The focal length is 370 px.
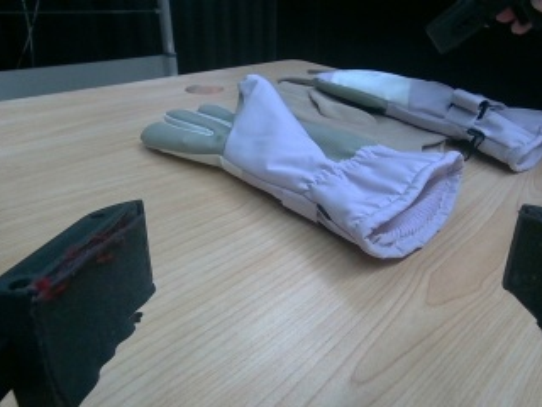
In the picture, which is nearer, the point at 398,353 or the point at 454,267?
the point at 398,353

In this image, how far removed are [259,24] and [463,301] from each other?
4.195 feet

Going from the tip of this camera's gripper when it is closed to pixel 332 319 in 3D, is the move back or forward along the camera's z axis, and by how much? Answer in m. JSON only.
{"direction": "forward", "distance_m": 0.053}

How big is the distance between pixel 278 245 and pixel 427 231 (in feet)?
0.287

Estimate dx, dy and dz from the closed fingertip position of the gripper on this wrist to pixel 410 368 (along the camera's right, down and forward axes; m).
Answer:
(0.040, 0.059, 0.031)

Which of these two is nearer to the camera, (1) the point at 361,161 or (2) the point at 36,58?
(1) the point at 361,161

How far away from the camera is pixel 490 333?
158 mm

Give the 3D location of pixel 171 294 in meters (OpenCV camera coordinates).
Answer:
(-0.047, 0.043, 0.178)

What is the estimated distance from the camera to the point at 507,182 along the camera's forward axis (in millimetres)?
281

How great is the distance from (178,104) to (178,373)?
0.347 m

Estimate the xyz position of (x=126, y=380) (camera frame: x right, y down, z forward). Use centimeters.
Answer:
(-5.4, 6.6, 14.0)

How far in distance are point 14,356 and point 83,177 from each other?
24.1 cm

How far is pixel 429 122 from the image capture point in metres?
0.337

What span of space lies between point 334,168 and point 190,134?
0.125 m

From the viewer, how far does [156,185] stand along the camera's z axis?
0.268 m

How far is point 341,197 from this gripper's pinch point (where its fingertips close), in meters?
0.086

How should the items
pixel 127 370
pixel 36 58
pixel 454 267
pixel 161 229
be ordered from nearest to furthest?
pixel 127 370
pixel 454 267
pixel 161 229
pixel 36 58

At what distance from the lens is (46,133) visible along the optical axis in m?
0.348

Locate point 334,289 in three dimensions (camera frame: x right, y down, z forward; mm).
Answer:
(32, 43, 182)

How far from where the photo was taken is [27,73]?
3.205 feet

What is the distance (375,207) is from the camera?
189 millimetres

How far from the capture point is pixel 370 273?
0.191 m

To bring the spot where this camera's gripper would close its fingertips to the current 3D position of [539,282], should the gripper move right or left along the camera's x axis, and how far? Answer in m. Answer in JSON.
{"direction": "right", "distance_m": 0.041}

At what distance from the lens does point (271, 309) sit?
6.72 inches

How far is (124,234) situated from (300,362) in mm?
98

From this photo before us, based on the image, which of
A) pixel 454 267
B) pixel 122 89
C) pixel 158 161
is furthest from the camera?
pixel 122 89
